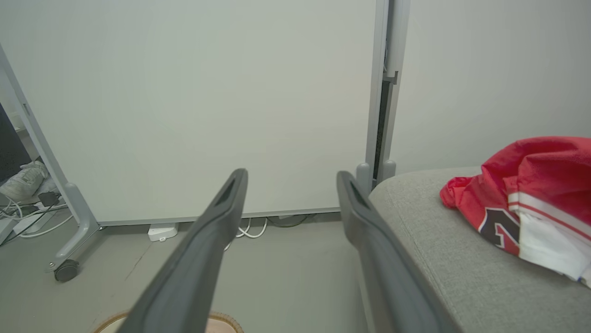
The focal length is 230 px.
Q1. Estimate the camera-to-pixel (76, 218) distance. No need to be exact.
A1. 73 centimeters

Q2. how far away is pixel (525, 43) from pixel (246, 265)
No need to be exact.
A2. 95 centimeters

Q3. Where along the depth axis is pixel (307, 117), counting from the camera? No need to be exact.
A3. 61 centimeters

